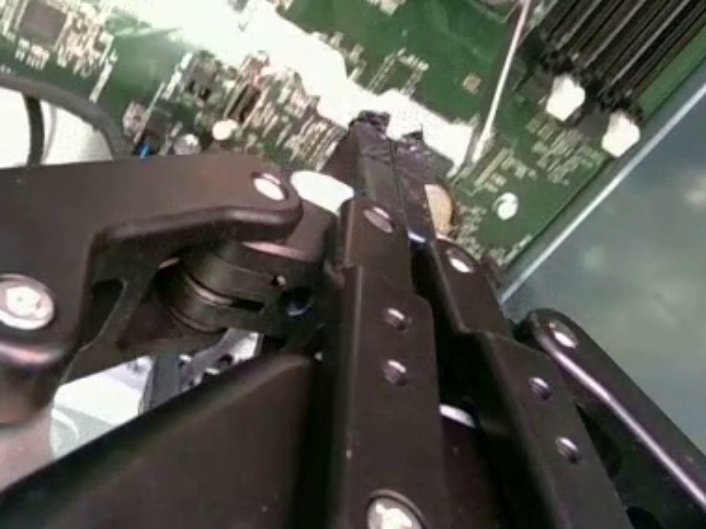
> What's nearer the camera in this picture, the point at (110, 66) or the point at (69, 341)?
The point at (69, 341)
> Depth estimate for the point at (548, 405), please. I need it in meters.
Approx. 0.094 m
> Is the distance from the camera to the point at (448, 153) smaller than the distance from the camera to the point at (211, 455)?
No
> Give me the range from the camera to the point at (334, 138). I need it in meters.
Approx. 0.221 m
